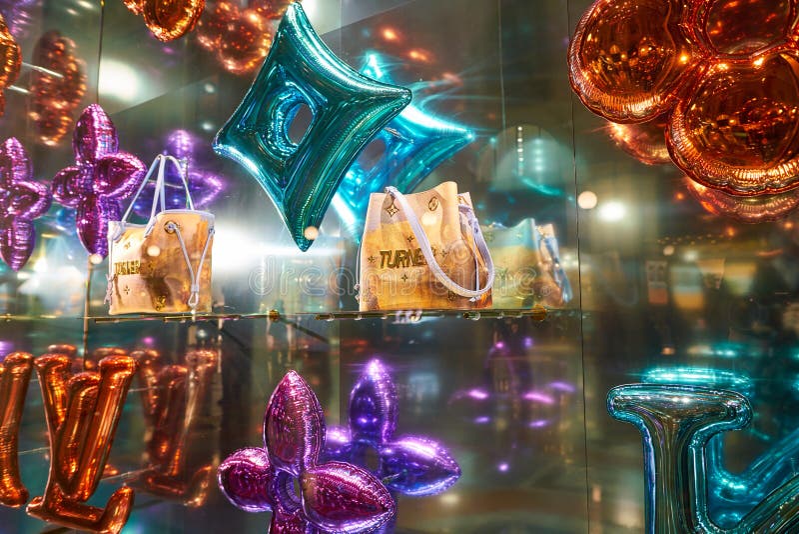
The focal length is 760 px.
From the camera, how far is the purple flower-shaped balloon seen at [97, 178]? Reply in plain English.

Looks like 2.33 m.

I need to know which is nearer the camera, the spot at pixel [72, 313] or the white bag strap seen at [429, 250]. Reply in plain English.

the white bag strap seen at [429, 250]

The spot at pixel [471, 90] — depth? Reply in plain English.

1.93 m.

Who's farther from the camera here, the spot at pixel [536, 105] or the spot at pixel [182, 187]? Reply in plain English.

The spot at pixel [182, 187] is more distant.

